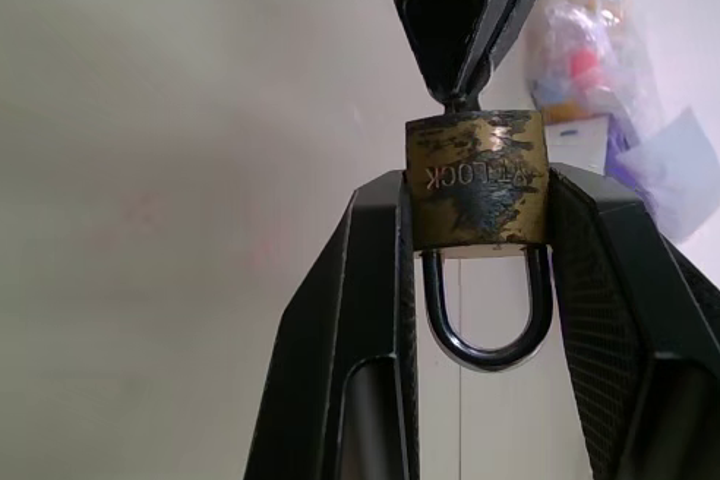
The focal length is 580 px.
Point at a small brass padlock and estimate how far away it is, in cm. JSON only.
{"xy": [473, 195], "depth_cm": 9.1}
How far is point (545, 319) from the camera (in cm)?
8.6
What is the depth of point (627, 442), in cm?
6.4
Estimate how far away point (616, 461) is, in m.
0.07
